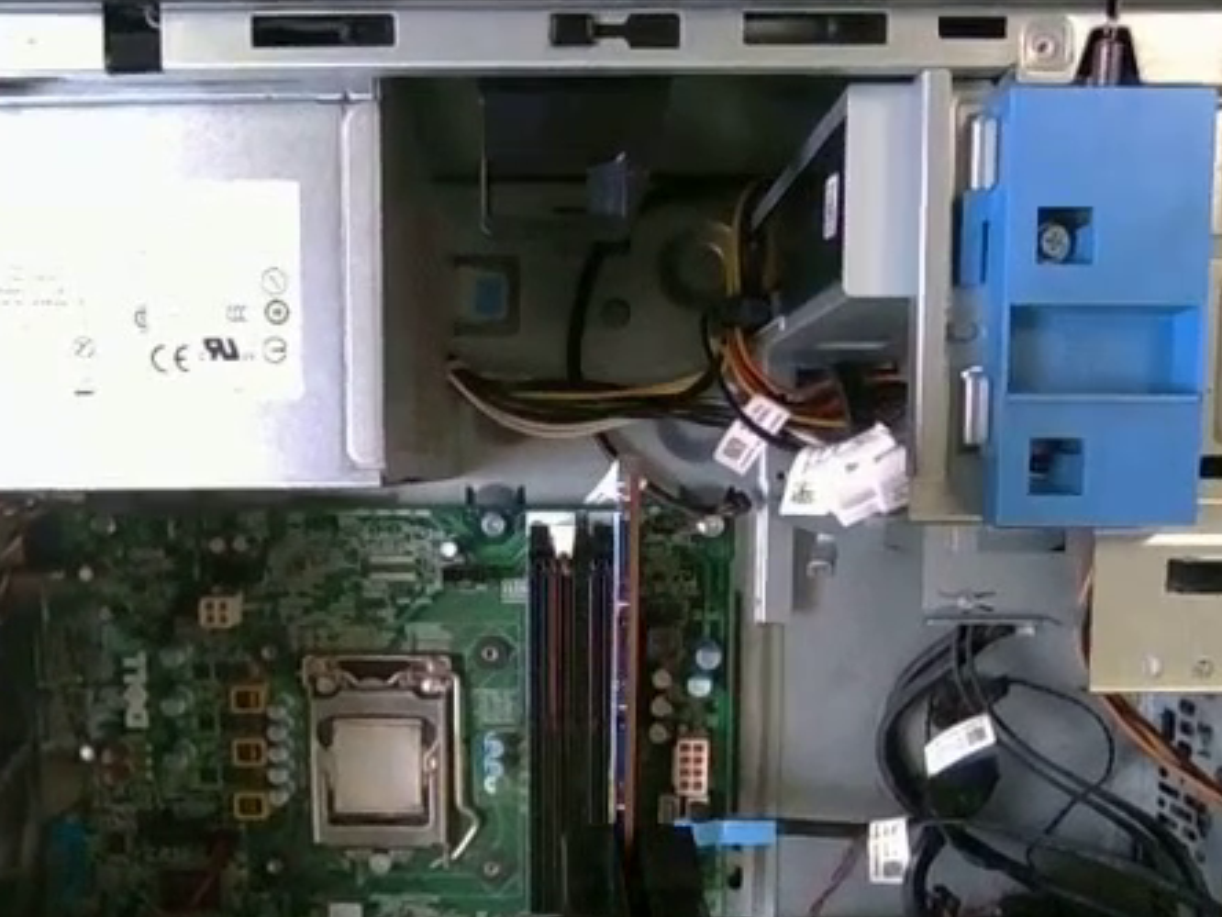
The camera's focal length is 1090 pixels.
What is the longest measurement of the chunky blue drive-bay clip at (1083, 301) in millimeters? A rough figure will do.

81

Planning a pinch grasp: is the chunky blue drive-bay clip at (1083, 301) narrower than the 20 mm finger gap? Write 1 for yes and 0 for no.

0

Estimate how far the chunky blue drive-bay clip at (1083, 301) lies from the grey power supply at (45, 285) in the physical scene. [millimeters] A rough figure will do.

202

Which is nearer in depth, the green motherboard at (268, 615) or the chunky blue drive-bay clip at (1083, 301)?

chunky blue drive-bay clip

